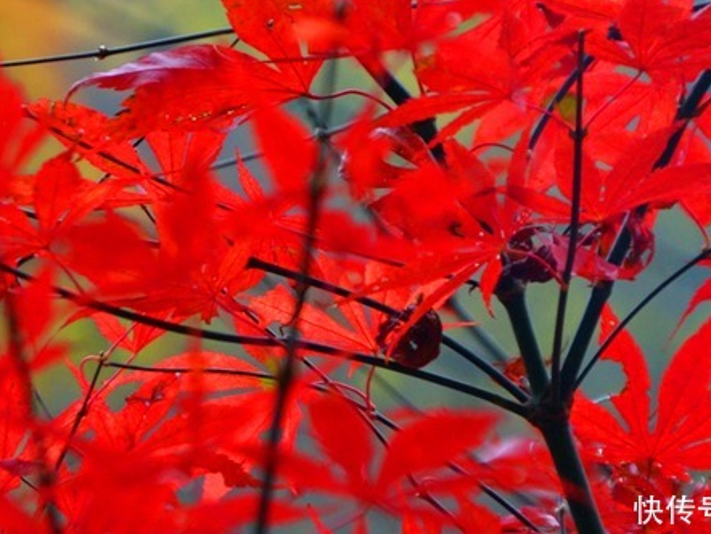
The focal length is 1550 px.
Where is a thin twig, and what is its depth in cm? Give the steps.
Pixel: (575, 222)
Edge pixels: (555, 402), (584, 32)
Size in the image = sqrt((584 - 555)^2 + (402 - 32)^2) = 371 px
Actual size ≈ 7.4 cm
Distance = focal length * actual size / size in the image = 1550 * 7.4 / 371 = 30.9 cm
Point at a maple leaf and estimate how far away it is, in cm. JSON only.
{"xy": [674, 407], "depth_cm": 37.3}
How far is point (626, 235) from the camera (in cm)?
35.9
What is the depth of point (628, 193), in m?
0.324
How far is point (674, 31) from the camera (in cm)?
31.7
